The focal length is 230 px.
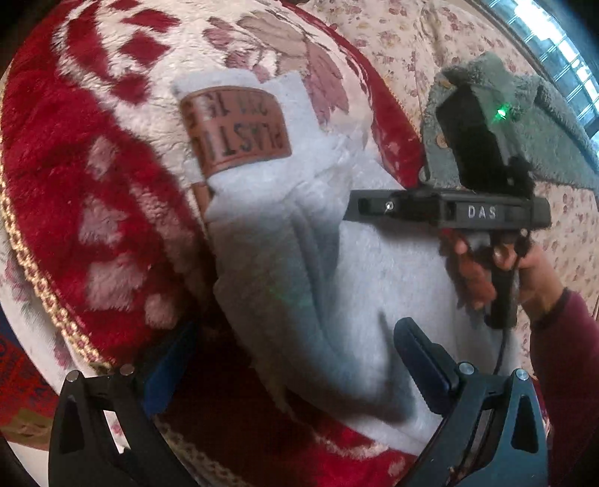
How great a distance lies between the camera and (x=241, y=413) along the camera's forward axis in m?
0.092

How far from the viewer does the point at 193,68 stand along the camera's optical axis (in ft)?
0.278

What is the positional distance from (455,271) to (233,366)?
0.629ft

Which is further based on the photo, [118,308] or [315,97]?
[315,97]

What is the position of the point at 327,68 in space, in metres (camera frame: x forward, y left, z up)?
(0.186, -0.032, 0.195)

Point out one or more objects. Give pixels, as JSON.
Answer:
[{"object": "floral sheet", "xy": [411, 38]}, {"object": "brown leather label", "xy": [236, 132]}]

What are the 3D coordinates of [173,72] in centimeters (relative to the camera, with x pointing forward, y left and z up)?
(7.7, 6.3, 9.1)

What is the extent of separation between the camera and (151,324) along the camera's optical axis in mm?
91

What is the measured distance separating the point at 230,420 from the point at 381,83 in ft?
1.629

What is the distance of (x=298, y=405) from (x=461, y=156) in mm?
219

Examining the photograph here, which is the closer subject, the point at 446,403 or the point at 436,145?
the point at 446,403

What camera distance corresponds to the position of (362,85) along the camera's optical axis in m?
0.256

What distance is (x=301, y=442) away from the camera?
3.70 inches

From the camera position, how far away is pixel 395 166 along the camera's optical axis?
0.341 m

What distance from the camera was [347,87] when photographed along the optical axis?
22.1 cm

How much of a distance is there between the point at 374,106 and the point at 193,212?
1.088ft

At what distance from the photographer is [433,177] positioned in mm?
341

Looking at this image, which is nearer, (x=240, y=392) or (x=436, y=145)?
(x=240, y=392)
